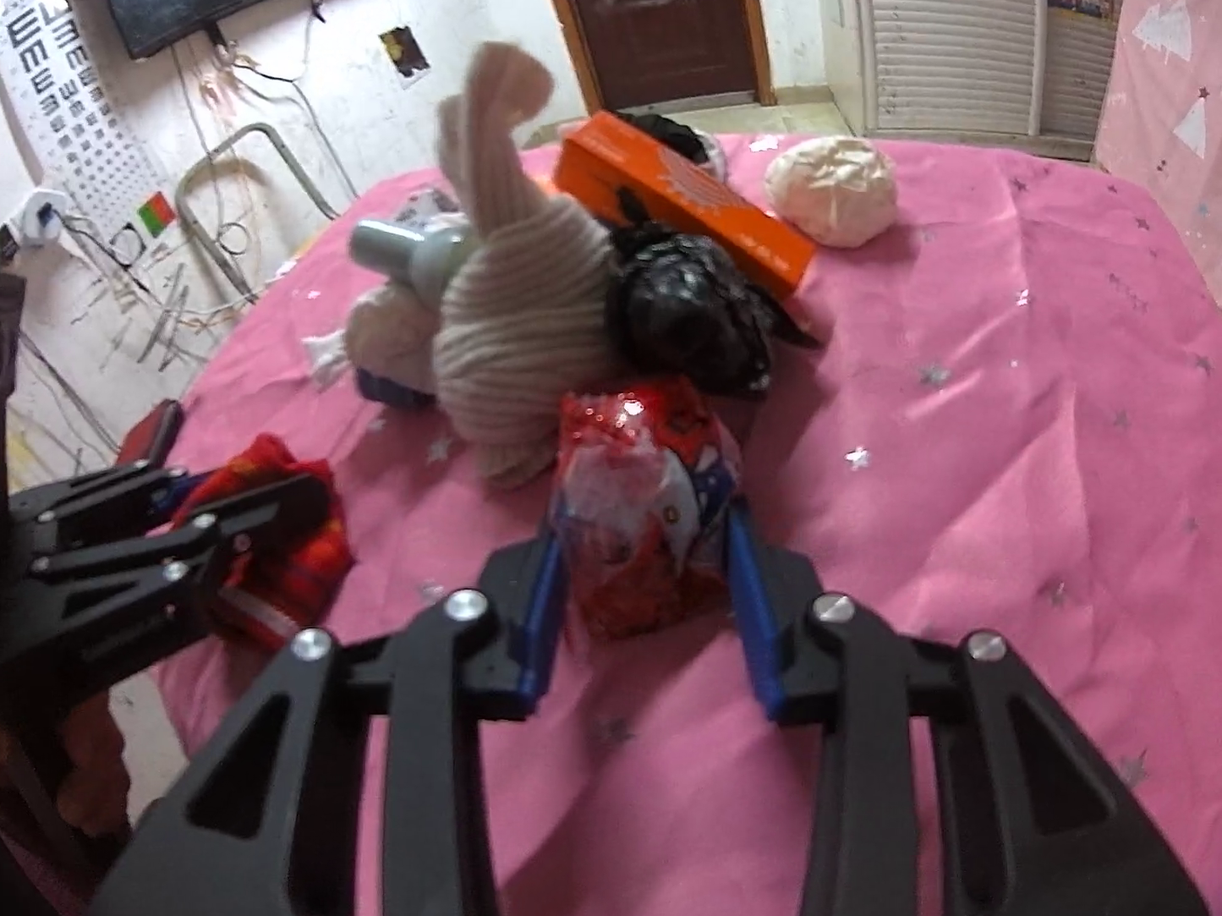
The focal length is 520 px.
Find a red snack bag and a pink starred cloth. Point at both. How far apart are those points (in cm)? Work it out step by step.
Red snack bag: pixel (649, 466), depth: about 10.7 cm
Pink starred cloth: pixel (1021, 439), depth: about 12.3 cm
Gap across the image: about 10.9 cm
Depth gap = 12.3 - 10.7 = 1.6 cm
Distance = sqrt(gap across the image^2 + depth gap^2) = sqrt(10.9^2 + 1.6^2) = 11.0 cm
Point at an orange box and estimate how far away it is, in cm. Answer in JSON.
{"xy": [603, 156], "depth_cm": 15.5}
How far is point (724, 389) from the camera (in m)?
0.134
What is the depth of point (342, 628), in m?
0.135
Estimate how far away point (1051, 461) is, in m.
0.115
